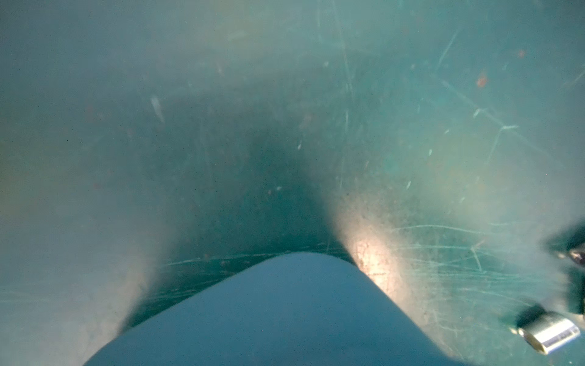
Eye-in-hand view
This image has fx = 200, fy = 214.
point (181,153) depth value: 0.08 m
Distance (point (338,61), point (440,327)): 0.13 m
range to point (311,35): 0.07 m
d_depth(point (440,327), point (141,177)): 0.03 m
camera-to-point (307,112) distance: 0.08 m
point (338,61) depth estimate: 0.08 m
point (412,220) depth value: 0.09 m
